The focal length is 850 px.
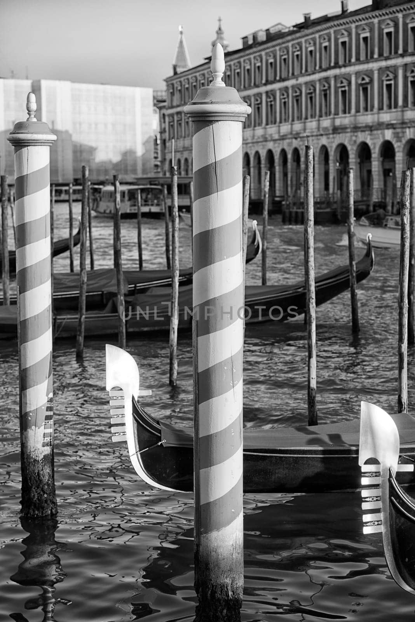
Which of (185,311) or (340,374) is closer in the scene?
(340,374)

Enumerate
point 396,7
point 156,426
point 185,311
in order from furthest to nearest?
point 396,7 → point 185,311 → point 156,426

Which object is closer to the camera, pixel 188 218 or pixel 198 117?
pixel 198 117

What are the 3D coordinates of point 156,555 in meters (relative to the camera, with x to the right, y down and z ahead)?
(-0.19, 0.93, 3.23)

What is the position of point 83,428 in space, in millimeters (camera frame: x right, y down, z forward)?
(-746, 706, 5094)

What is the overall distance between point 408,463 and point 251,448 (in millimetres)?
658

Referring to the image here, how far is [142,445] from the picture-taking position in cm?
330

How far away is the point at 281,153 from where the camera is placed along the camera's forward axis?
91.1 ft

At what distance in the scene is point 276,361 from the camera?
289 inches

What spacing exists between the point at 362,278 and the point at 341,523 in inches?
204

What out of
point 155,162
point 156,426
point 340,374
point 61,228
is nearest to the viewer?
point 156,426

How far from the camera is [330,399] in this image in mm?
5969

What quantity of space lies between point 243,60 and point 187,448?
2804 cm

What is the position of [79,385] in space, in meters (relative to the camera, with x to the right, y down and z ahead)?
(-0.96, 0.56, 6.37)

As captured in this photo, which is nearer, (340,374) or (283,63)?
(340,374)

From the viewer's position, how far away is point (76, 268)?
1447 cm

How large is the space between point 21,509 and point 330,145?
72.4 ft

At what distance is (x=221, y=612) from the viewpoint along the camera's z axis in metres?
2.46

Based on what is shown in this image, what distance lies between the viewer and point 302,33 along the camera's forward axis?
25000 mm

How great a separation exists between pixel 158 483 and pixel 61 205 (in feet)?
133

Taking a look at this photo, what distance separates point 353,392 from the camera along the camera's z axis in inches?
244

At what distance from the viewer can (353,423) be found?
386 centimetres

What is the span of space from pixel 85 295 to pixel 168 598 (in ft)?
16.5
